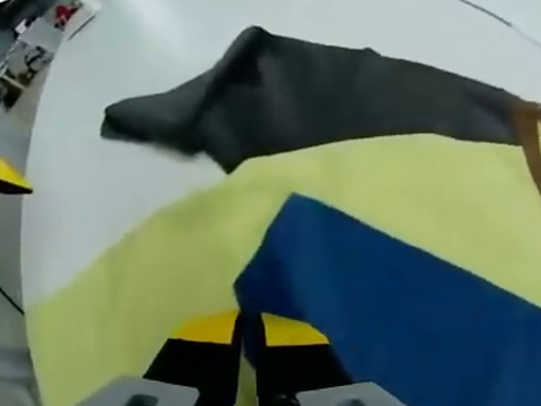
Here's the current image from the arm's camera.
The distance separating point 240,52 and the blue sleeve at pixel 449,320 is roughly 22.9 cm.
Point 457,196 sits 12.2 cm from the camera.
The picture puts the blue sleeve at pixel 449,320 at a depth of 10.1 cm.
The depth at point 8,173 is 15.1 cm.
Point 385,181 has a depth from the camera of 13.9 cm.
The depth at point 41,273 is 19.2 cm.
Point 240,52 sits 20.2 cm from the camera.
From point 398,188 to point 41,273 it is 29.4 cm.
